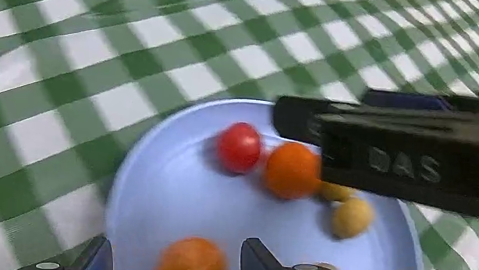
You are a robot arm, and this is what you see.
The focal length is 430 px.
### To get to the tan round fruit seen at <354, 215> in this view, which way must the light blue plate seen at <169, 194> slide, left or right?
right

### I'm trying to figure out the layout here. Is the tan round fruit seen at <354, 215> on the left or the right of the red tomato seen at <237, 144> in the photo?
right

### Picture-wise, does getting the red tomato seen at <237, 144> to the tan round fruit seen at <354, 215> require moving it down or up?
down

### Is the red tomato seen at <237, 144> slimmer than 4.6 cm? Answer yes or no.
yes

### Should the red tomato seen at <237, 144> go down or up in the frame in order to reach the light blue plate seen at <169, 194>?
down

